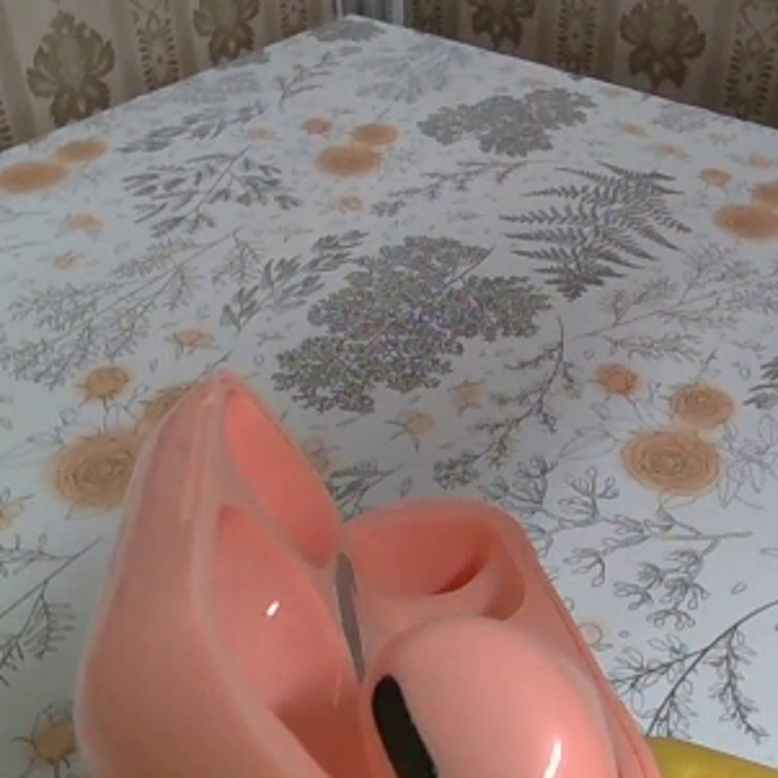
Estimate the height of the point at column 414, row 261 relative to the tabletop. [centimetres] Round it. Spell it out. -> zero centimetres
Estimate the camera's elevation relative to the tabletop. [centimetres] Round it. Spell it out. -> twenty-seven centimetres
